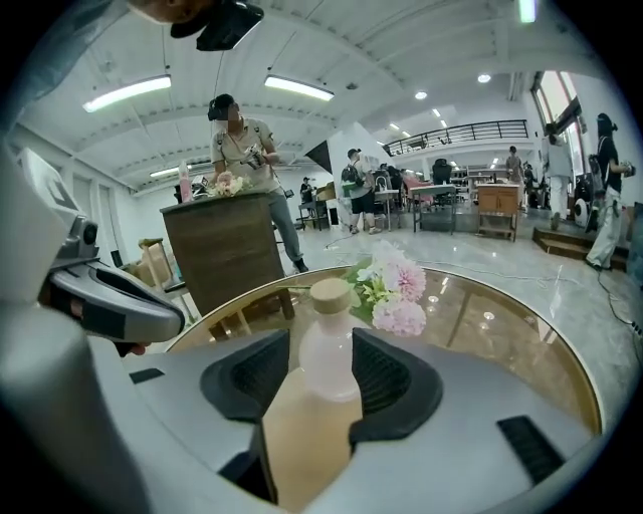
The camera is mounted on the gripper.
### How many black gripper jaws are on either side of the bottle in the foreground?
Two

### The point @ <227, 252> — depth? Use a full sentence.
Relative to the camera, the point @ <227, 252> sits at a depth of 622 millimeters.

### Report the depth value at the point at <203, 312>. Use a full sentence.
The range from the camera to the point at <203, 312> is 574 millimeters.

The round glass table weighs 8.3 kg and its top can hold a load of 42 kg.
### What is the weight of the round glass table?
8.3 kg

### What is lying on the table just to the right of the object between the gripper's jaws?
Pink and white flowers

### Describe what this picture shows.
A wrist camera view shows a gripper around a pale bottle on a round glass table with flowers beside it, while people stand and work in a large white room behind.

